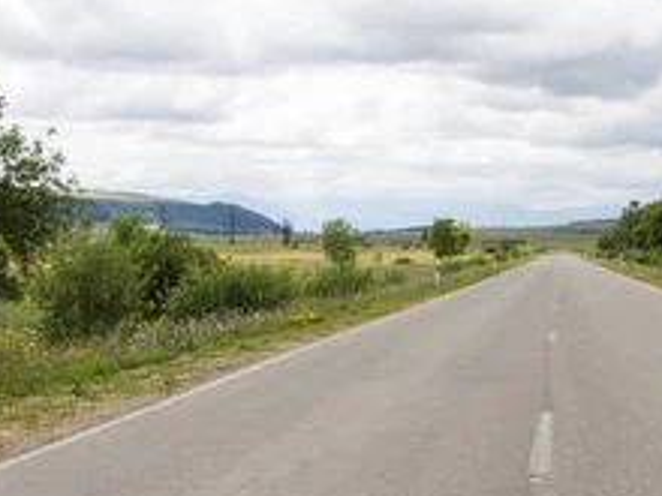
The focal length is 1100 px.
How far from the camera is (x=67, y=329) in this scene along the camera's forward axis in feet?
87.8

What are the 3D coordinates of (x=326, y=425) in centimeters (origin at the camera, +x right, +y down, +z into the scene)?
(-3, 167, 1045)

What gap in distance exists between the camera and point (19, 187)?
38561 mm

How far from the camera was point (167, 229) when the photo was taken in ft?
133

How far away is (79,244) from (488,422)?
18.5 m

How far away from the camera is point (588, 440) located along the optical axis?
902 centimetres

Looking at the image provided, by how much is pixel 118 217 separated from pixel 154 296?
9.46 feet

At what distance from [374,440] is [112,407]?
4235 mm

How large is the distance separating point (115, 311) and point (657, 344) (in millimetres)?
14177

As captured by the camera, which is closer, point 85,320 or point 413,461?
point 413,461

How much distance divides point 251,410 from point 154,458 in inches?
106

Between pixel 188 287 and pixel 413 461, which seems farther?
pixel 188 287

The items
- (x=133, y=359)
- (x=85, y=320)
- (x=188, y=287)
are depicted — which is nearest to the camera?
(x=133, y=359)

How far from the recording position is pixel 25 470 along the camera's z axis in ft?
29.5

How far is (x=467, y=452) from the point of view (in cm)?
871

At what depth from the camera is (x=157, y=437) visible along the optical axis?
406 inches

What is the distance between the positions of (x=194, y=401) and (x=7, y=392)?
2.36m

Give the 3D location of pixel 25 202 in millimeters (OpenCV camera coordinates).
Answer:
(-9709, -1374, 38759)

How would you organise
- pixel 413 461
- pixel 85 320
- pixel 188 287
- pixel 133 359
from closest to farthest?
pixel 413 461, pixel 133 359, pixel 85 320, pixel 188 287

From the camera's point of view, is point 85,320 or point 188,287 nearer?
point 85,320

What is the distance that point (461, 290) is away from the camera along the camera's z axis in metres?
46.7

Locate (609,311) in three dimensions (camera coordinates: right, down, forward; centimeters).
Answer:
(704, 159, 2732)

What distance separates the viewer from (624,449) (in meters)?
8.52
